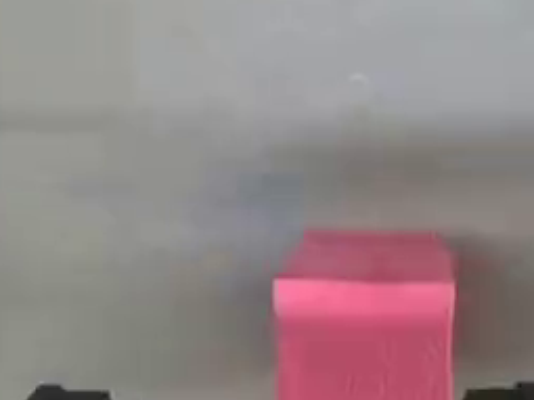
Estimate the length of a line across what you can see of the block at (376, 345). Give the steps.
Physical size ≈ 5.7 cm
Opposite edges: (278, 343), (453, 348)
Apparent size = √((453 - 278)² + (348 - 343)²) = 175 px
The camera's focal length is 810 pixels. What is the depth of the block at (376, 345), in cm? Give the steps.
Distance from the camera = focal length × physical size / apparent size = 810 × 5.7 / 175 = 26.4 cm
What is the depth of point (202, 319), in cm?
39.9
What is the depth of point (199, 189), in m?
0.394
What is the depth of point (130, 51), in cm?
39.2
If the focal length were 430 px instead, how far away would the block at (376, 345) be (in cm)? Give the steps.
Distance from the camera = focal length × physical size / apparent size = 430 × 5.7 / 175 = 14.0 cm
